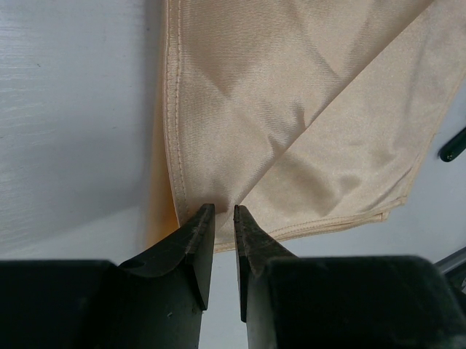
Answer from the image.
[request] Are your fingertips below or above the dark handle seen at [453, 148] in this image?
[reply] Below
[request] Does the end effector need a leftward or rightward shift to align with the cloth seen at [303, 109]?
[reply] Right
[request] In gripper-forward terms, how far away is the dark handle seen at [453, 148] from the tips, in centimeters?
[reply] 11.3cm
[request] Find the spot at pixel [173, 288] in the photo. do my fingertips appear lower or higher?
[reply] Higher
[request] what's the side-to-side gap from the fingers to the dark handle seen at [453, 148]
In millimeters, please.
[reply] Right: 219mm
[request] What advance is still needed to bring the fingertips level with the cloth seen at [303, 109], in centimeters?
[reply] 5.9cm
